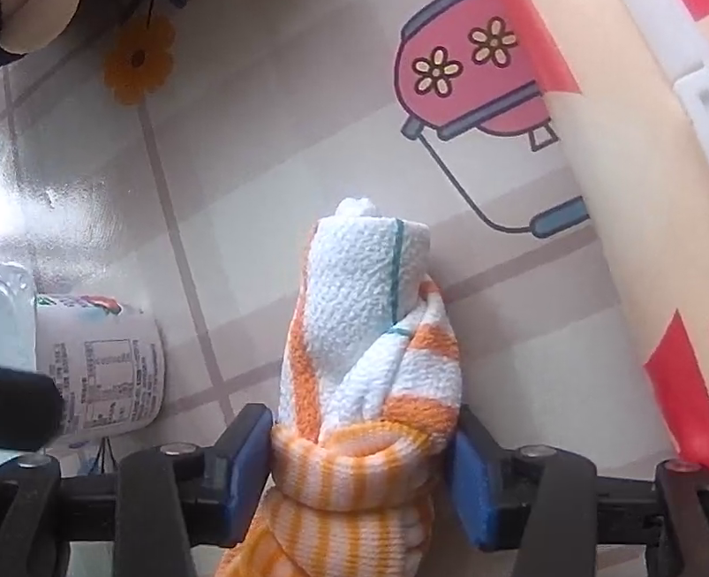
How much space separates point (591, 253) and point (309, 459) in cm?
8.2

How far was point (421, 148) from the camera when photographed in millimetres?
172

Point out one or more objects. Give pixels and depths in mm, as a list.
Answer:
- rolled orange-and-white striped towel (370, 329): 129 mm
- yogurt cup (79, 364): 169 mm

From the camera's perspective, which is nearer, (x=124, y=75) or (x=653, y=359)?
(x=653, y=359)

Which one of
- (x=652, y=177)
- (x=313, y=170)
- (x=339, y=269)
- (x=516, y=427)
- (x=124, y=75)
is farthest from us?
(x=124, y=75)

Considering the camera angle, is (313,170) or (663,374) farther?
(313,170)

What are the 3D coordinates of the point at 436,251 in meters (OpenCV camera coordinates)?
(0.021, -0.010, 0.169)

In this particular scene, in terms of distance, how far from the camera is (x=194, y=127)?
20.7cm

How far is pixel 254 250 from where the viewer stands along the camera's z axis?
19.4 centimetres

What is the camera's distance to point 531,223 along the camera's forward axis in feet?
0.521

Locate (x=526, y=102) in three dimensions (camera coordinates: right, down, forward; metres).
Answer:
(0.044, -0.047, 0.160)

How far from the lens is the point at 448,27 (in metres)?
0.170

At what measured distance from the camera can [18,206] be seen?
0.808ft

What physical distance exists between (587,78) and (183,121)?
0.138 metres

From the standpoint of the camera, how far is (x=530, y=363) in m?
0.158

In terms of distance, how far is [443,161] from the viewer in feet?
0.556

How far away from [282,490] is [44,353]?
0.077 m

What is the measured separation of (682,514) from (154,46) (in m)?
0.216
